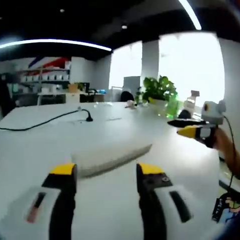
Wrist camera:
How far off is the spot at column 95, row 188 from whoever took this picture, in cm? It's about 15.8 centimetres away.
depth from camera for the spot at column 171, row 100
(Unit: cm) The camera is 79.4 centimetres from the spot at column 171, row 100.
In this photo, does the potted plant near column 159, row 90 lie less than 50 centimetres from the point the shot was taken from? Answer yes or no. No
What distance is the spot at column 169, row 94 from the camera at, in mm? Depth: 856 millimetres.
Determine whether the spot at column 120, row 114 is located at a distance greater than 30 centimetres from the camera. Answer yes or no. Yes
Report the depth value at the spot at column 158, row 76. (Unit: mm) The camera is 2403 millimetres from the spot at column 158, row 76.
